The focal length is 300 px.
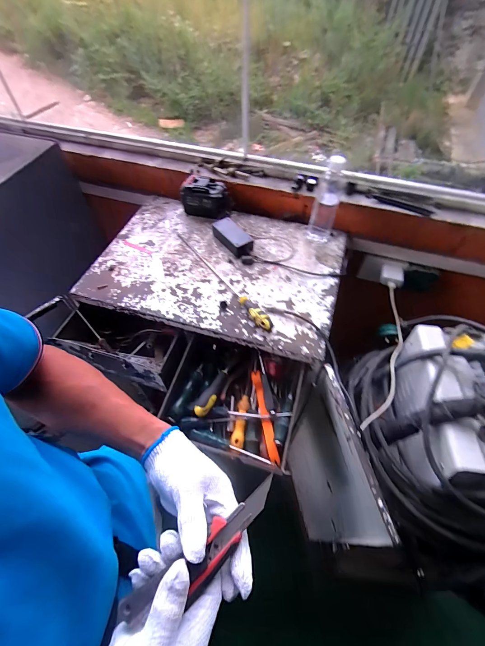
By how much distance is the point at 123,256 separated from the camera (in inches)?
29.93

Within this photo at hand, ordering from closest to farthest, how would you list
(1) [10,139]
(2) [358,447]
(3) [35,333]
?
(3) [35,333]
(2) [358,447]
(1) [10,139]

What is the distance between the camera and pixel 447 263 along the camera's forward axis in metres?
0.815

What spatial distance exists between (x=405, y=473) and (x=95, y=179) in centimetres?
111.0

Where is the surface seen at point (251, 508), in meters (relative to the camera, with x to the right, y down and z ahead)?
(0.009, 0.195, 0.319)

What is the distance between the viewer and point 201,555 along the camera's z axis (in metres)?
0.289

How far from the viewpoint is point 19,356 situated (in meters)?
0.323

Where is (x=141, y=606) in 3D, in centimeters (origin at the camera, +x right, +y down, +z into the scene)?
(-9.8, 27.5, 29.6)

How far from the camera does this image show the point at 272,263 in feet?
2.480

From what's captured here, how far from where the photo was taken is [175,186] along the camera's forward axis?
864 millimetres

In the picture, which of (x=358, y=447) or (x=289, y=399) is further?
(x=289, y=399)

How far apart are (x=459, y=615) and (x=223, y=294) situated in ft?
4.717

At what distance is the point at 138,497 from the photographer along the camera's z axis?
0.476 metres

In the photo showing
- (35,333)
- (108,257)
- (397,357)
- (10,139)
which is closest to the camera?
(35,333)

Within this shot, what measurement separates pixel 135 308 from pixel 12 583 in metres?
0.518

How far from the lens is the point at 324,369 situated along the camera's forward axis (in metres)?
0.623

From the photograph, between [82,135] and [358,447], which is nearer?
[358,447]

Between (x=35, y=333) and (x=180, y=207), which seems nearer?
(x=35, y=333)

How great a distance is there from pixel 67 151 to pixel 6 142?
0.148m

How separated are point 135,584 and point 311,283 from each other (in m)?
0.607

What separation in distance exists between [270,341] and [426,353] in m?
0.335

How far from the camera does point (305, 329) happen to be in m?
0.648

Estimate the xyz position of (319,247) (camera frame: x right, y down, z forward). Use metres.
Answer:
(0.200, -0.194, 0.788)
